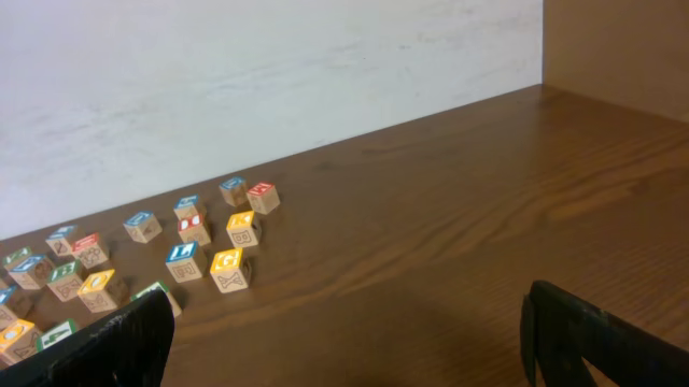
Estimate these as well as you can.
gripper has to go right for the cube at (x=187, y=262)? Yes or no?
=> no
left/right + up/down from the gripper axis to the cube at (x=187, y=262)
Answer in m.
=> 0.165 to the left, 0.151 down
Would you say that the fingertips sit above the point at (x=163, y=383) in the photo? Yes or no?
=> yes
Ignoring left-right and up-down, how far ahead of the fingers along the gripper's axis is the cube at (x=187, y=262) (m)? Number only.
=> 0.233
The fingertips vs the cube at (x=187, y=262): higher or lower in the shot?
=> lower
